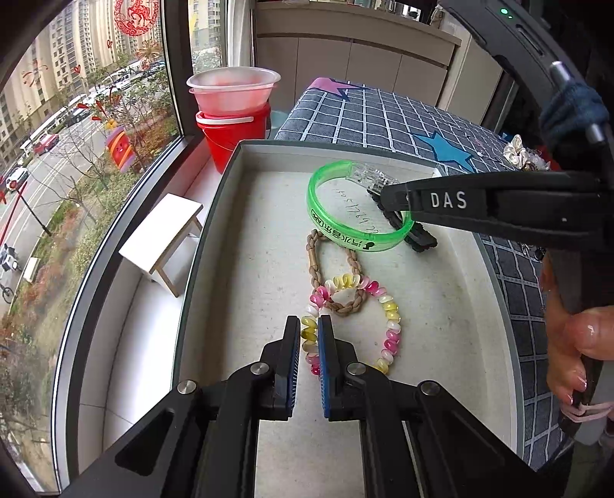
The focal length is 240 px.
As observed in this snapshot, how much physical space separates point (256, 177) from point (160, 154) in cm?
94.5

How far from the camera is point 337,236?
5.56 inches

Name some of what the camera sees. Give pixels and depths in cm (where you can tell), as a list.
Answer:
- braided band (314, 265)
- tray (215, 245): 15.2 cm
- bead bracelet (392, 343)

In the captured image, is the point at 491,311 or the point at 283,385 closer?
the point at 283,385

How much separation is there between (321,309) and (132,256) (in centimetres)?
68.9

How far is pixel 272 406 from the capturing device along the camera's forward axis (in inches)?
2.58

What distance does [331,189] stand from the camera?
0.213 meters

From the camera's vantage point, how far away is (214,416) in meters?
0.063

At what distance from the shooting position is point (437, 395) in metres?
0.060

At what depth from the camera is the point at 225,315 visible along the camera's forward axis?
0.469 feet

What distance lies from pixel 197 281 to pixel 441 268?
0.182m

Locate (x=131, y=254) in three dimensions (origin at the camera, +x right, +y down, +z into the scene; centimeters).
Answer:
(-54.5, -2.3, 57.2)

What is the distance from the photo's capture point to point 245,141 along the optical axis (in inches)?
7.75

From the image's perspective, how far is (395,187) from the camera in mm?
145

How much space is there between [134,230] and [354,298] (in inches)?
32.77

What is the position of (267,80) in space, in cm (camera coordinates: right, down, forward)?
(-18.7, -80.2, 80.5)

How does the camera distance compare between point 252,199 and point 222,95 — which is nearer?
point 252,199

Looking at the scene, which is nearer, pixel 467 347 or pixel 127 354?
pixel 467 347
